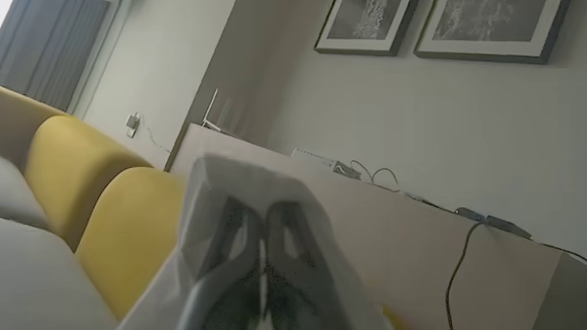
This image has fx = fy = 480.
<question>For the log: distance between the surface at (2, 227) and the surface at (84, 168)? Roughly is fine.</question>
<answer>0.4 m</answer>
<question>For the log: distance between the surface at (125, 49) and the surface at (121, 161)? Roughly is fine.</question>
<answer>1.4 m</answer>
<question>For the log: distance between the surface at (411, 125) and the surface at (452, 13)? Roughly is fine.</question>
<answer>0.4 m</answer>
